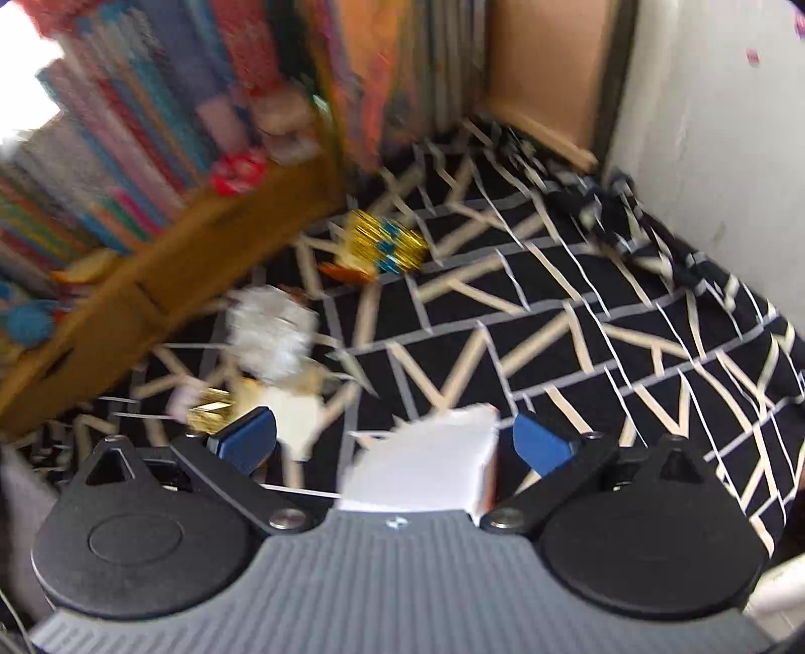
(1) How wide must the gripper open to fit around the gold wrapper at column 387, row 246 in inches? Format: JSON
Solution: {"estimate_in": 3.0}
(2) Of the wooden shelf at column 166, row 281 and the small gold scrap at column 209, row 410, which sits deeper in the scene? Format: JSON
Solution: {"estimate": "wooden shelf"}
(3) Depth estimate for the crumpled white wad at column 271, row 337, please. I need it in inches. Format: JSON
Solution: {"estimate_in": 11.3}
